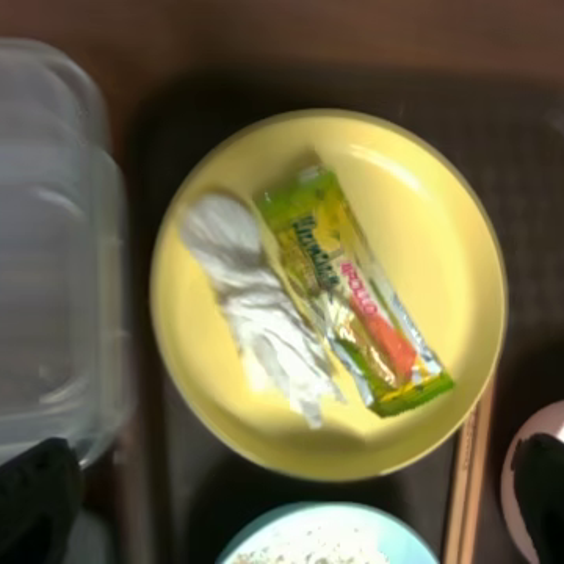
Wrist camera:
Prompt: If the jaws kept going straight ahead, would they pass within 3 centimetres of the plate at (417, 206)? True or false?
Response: false

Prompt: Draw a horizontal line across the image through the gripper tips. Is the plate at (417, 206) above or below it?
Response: above

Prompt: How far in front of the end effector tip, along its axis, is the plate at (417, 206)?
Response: about 0.205 metres

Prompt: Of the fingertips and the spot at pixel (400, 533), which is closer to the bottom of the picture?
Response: the spot at pixel (400, 533)

